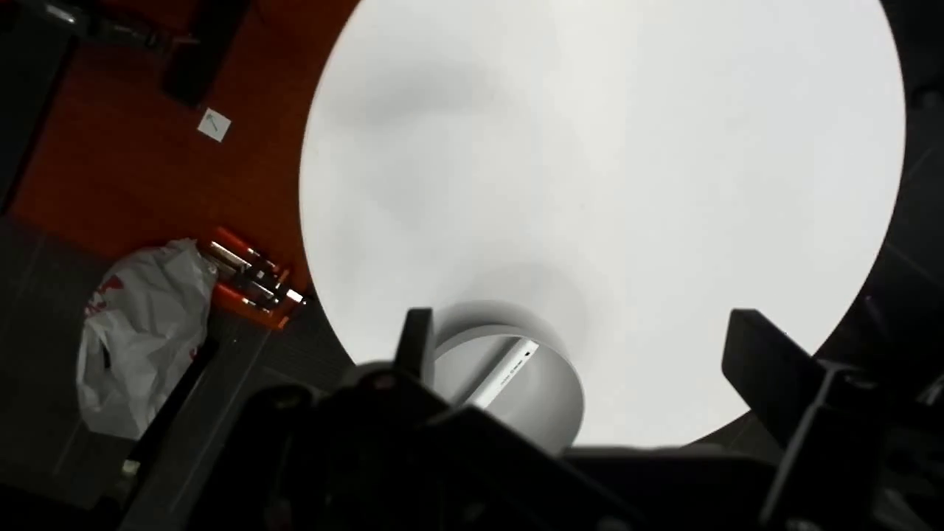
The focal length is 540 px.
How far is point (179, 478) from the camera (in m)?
1.486
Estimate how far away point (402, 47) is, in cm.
45.0
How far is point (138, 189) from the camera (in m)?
1.153
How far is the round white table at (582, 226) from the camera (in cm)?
56.3
